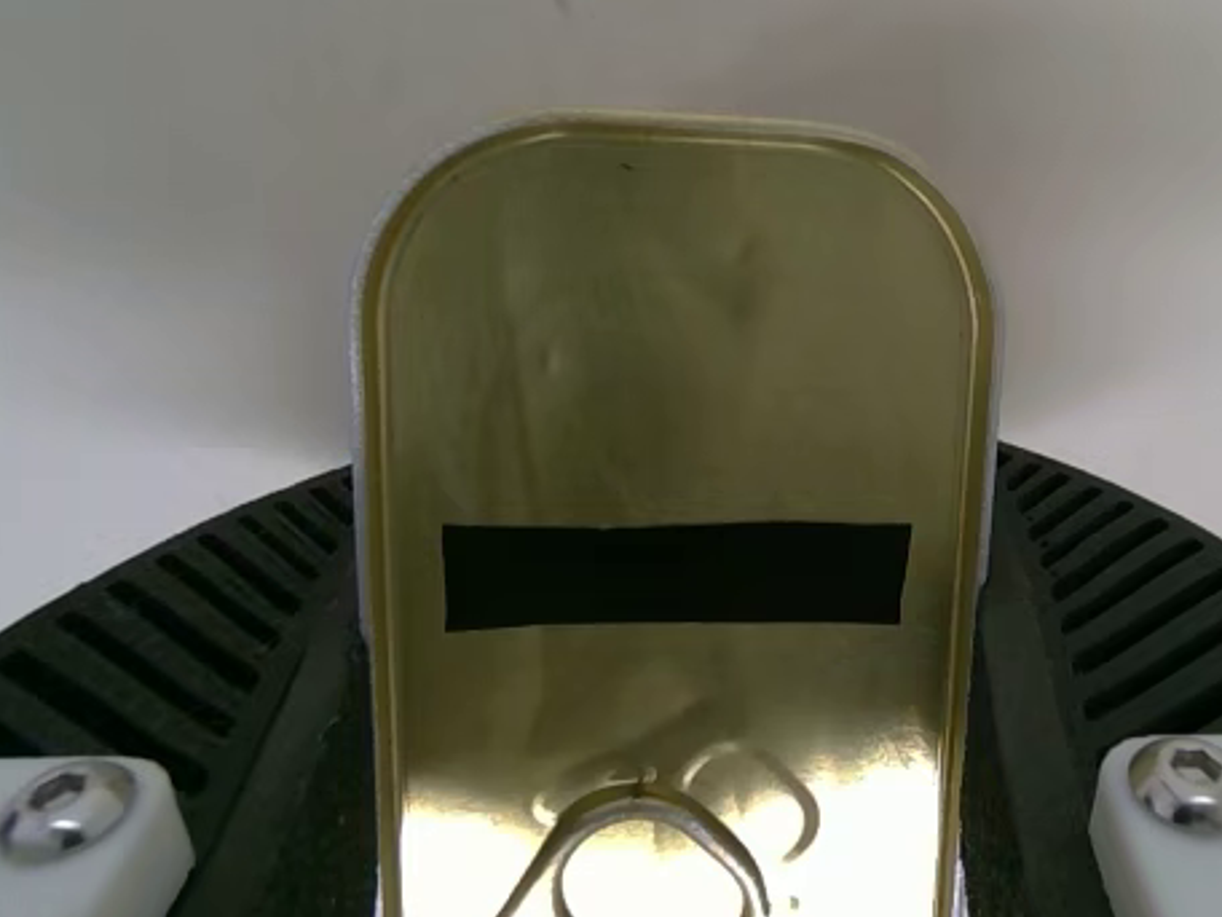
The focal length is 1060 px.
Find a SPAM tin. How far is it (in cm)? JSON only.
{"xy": [690, 376], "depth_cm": 9.2}
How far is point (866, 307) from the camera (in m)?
0.093
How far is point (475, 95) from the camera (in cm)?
14.2
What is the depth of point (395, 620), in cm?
9.1
